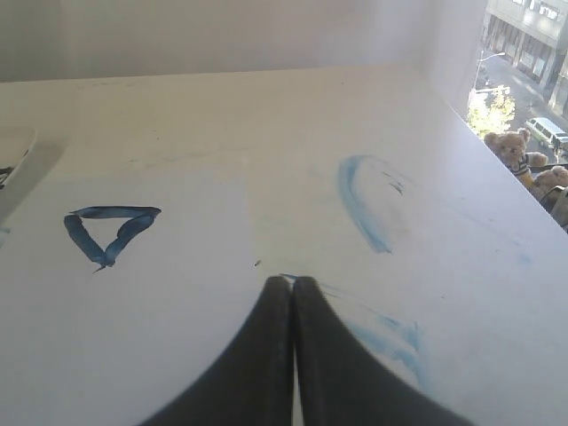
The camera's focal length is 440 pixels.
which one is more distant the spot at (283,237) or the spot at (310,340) The farther one is the spot at (283,237).
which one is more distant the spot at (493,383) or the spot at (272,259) The farther one is the spot at (272,259).
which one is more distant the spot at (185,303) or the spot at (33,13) The farther one is the spot at (33,13).
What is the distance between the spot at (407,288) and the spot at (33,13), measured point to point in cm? It's about 65.4 centimeters.
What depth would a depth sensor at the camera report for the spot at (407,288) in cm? It's 32.5 centimeters away.
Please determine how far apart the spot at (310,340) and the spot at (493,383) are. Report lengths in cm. Around 23.3 centimeters, point to point.
